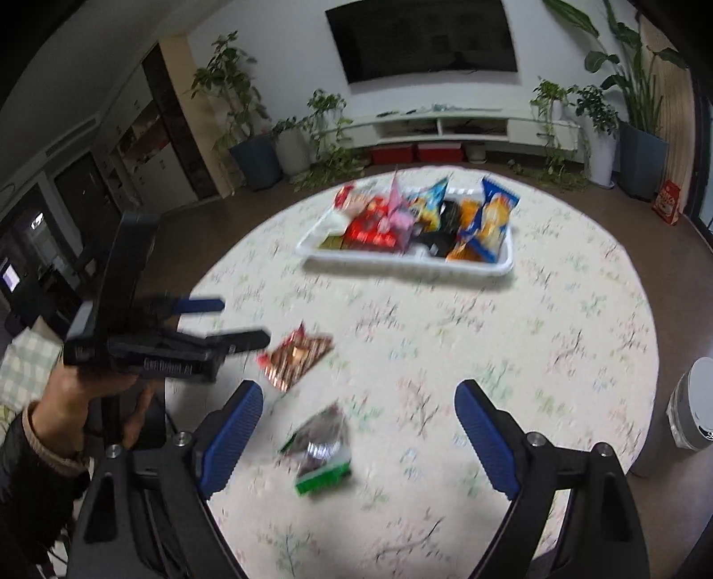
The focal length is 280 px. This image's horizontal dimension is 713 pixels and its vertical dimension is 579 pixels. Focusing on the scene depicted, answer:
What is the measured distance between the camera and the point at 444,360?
0.723 ft

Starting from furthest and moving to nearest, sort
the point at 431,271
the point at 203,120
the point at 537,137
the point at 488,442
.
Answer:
the point at 203,120, the point at 537,137, the point at 431,271, the point at 488,442

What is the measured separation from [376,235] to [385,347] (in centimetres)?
15.0

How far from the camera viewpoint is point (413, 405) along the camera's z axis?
0.655ft

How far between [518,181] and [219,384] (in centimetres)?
181.0

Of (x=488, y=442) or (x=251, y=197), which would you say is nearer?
(x=488, y=442)

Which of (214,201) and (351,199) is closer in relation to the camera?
(351,199)

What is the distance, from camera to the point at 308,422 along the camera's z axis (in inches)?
7.38

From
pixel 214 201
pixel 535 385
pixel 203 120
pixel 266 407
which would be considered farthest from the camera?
pixel 214 201

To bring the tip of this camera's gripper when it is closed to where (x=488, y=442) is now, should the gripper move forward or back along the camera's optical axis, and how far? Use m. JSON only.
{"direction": "back", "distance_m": 0.053}

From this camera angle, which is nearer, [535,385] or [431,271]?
[535,385]

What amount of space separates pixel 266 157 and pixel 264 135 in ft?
0.681

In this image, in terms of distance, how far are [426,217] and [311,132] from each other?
197.3 cm

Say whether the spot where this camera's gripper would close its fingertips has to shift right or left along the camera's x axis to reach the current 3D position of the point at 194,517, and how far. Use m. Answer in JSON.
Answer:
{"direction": "left", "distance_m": 0.039}

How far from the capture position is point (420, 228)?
31.3 centimetres

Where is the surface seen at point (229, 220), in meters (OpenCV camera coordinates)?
(-1.054, -0.731, 1.984)

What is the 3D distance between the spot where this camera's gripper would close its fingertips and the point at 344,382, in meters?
0.103

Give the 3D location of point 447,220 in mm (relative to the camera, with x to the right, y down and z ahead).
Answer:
(105, -105, 298)

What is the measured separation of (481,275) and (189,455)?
0.294 metres

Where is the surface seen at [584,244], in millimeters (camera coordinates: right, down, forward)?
(307, -88, 266)

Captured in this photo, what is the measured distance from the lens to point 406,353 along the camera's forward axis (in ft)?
0.769

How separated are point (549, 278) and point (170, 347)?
0.349 meters

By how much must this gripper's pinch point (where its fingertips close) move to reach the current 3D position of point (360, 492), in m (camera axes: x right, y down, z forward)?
(0.001, 0.090, 0.029)

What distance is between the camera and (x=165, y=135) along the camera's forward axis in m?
2.060

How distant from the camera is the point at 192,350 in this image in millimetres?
146

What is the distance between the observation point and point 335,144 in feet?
5.840

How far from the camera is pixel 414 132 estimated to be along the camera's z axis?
172.0cm
